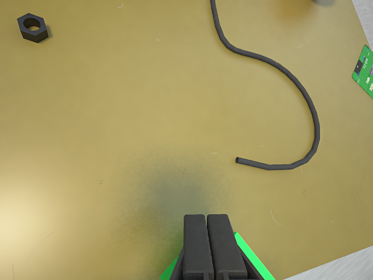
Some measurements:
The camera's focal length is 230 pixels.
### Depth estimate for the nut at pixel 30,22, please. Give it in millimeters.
About 163 millimeters from the camera.

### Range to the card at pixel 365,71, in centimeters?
About 32.1 centimeters.

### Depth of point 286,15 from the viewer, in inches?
It's roughly 11.4 inches from the lens.

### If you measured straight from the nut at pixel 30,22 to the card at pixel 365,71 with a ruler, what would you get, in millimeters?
approx 394 millimeters

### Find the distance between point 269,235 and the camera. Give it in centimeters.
I'd estimate 19.2 centimeters.

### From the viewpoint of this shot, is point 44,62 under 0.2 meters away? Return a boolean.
true

